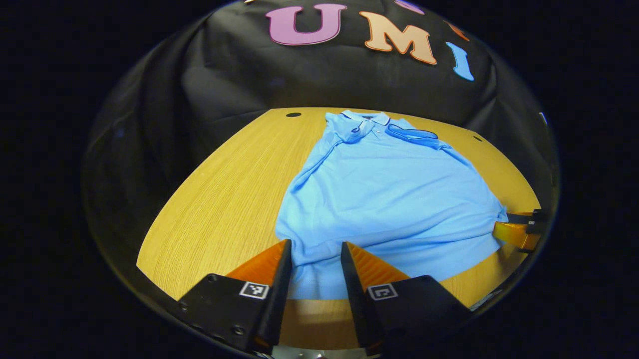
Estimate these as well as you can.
Q1. If I'm looking through this camera, how far away is the spot at pixel 370,181, in millimeters?
A1. 225 mm

Q2. Nearer to camera: the spot at pixel 433,121, or the polo shirt at 384,199?
A2. The polo shirt at 384,199

Q3. From where this photo was taken, how far away is the spot at pixel 211,117, in millimeters?
A3. 527 mm

Q4. Camera-to-spot at pixel 268,126 range, in millimeters?
A4. 412 mm

Q5. Which is farther from the spot the photo was taken from, the spot at pixel 237,208 or the spot at pixel 455,154?
A5. The spot at pixel 455,154

Q6. Tell me the distance from the viewpoint to the spot at pixel 327,164. Answer in millimeters.
A6. 256 mm

Q7. How far off is the polo shirt at 384,199 from the spot at pixel 327,164, in millimeters?
A7. 111 mm

Q8. Tell me the distance between the spot at pixel 211,117 and the spot at pixel 237,208. Answer in millimeters.
A8. 624 mm

